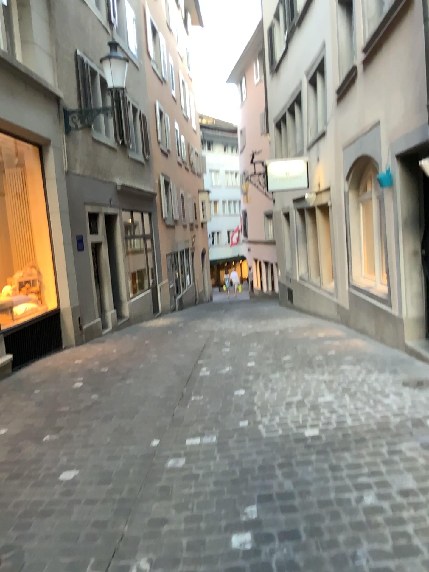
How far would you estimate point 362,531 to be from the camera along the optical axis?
2156 millimetres

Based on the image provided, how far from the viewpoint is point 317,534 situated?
217 centimetres

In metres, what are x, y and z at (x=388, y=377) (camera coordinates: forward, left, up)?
(4.45, -1.65, -0.92)

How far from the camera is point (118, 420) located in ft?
13.2

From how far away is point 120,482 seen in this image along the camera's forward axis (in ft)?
9.38

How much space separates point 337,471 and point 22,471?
199 cm

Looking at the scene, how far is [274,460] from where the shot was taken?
9.75ft

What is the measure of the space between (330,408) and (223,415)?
0.88 metres

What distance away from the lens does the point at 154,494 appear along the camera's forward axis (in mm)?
2699

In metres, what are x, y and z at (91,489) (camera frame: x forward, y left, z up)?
(2.79, 0.72, -1.24)

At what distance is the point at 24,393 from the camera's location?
499 centimetres

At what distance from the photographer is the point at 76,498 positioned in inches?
106

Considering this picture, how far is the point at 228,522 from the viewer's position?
234 centimetres

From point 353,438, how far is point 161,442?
1366 millimetres

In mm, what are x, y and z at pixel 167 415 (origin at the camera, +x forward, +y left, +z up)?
(4070, 397, -1173)
